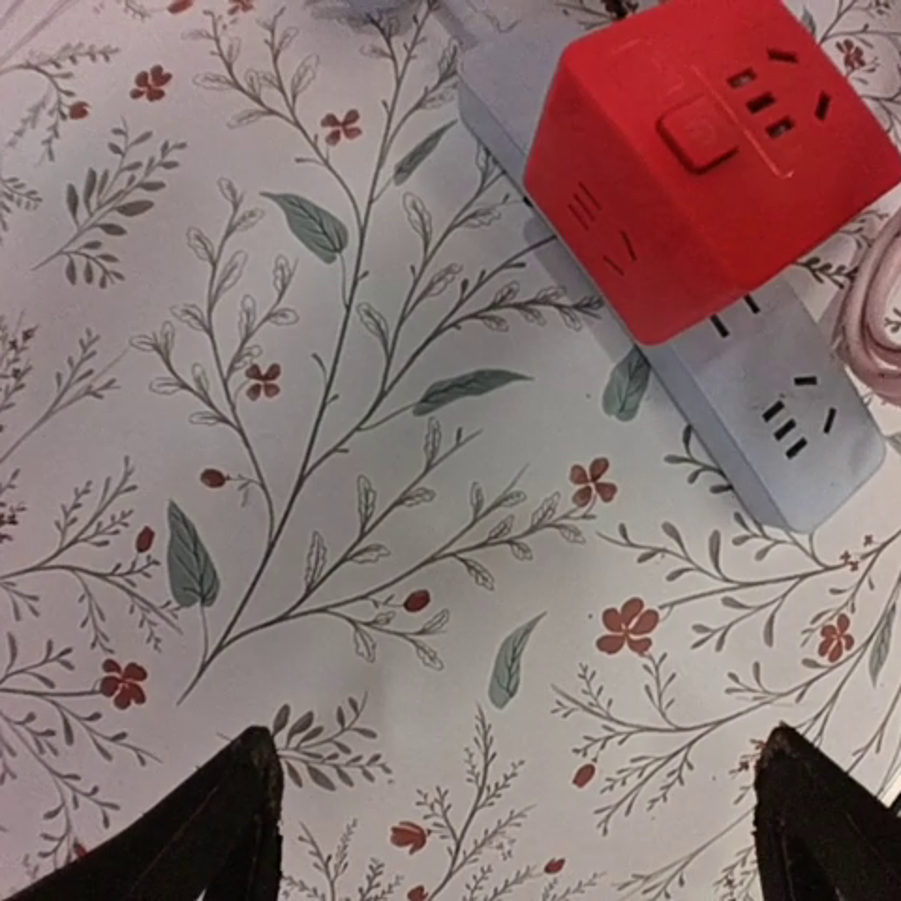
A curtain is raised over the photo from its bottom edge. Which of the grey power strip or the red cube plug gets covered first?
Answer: The grey power strip.
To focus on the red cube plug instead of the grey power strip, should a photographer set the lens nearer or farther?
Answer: Nearer.
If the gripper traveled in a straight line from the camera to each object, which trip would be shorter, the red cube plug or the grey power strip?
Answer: The red cube plug.
